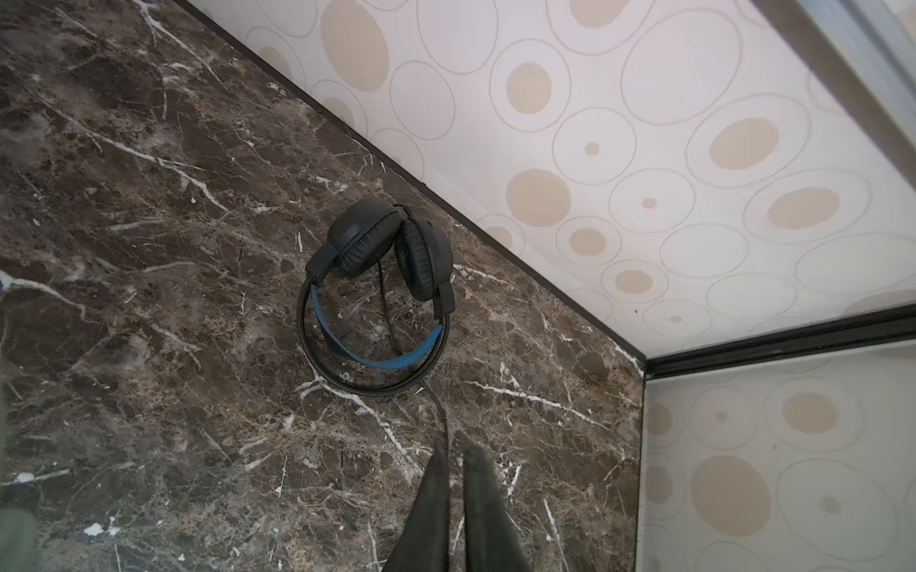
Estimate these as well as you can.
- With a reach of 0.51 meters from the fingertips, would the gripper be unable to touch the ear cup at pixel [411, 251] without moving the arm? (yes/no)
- no
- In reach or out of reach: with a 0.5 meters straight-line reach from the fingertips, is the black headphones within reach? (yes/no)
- yes
